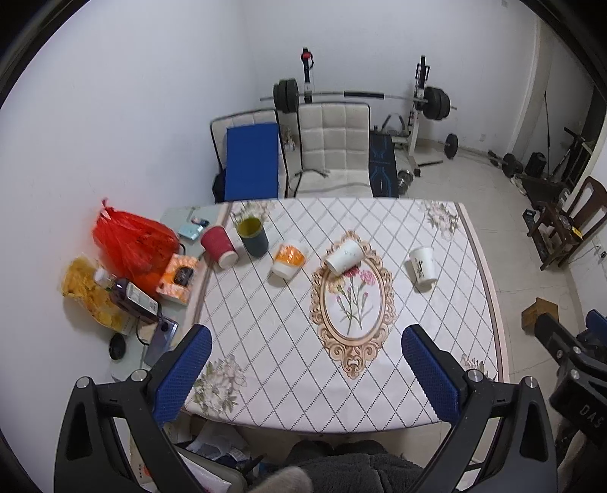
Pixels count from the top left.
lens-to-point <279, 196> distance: 48 in
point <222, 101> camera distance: 46 in
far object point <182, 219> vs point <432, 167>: point <432, 167>
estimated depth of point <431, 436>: 32 in
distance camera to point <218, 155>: 49 in
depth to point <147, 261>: 22 in
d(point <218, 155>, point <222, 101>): 15 in
